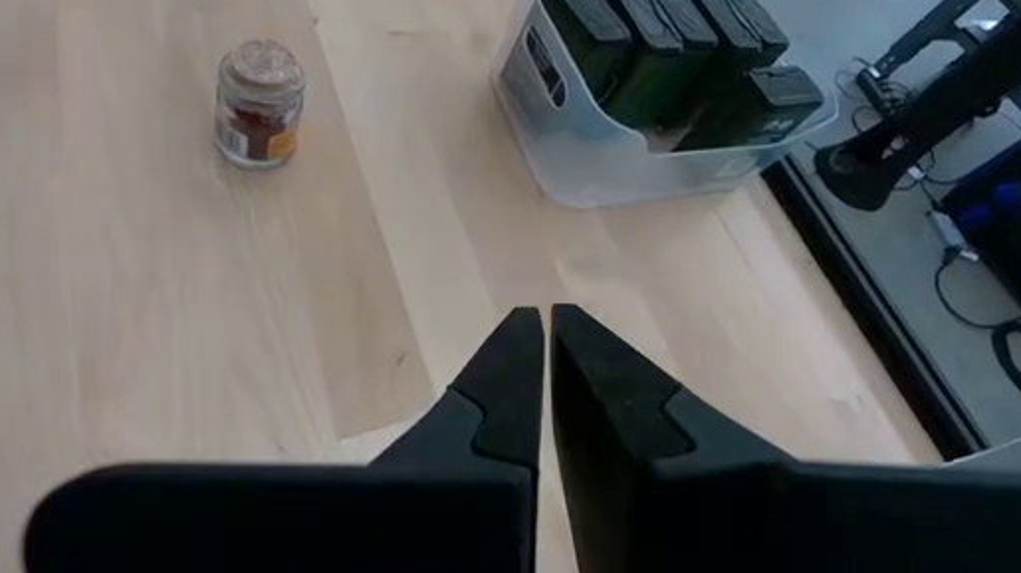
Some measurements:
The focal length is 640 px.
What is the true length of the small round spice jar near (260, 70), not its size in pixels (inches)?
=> 2.5
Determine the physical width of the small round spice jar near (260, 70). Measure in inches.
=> 1.5
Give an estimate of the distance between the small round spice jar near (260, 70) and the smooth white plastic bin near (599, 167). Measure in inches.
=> 7.2
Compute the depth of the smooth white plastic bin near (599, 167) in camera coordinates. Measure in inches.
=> 14.0
